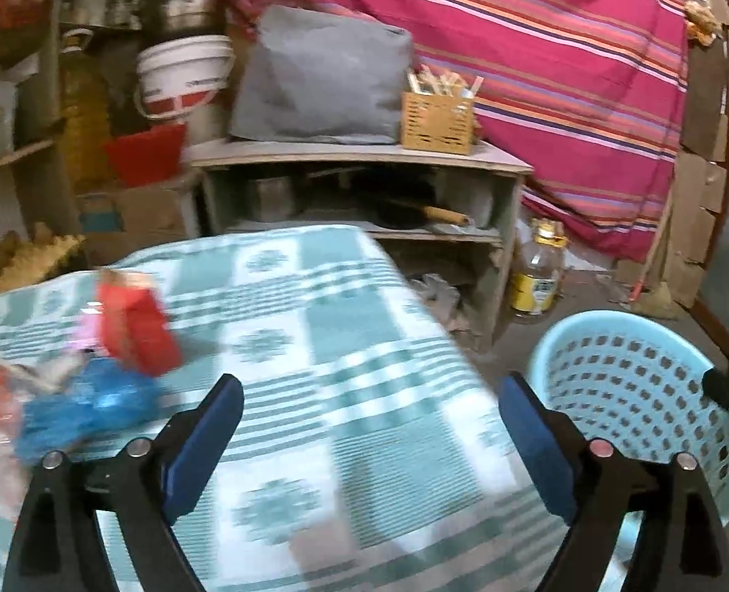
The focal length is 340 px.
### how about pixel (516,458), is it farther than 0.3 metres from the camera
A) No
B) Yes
A)

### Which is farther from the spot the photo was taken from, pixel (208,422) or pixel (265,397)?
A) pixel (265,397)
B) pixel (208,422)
A)

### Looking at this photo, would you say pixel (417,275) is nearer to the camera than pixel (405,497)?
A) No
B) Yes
A)

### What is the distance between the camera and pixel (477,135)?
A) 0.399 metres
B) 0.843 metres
B)

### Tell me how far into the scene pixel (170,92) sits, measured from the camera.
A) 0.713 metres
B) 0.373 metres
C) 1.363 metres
A)

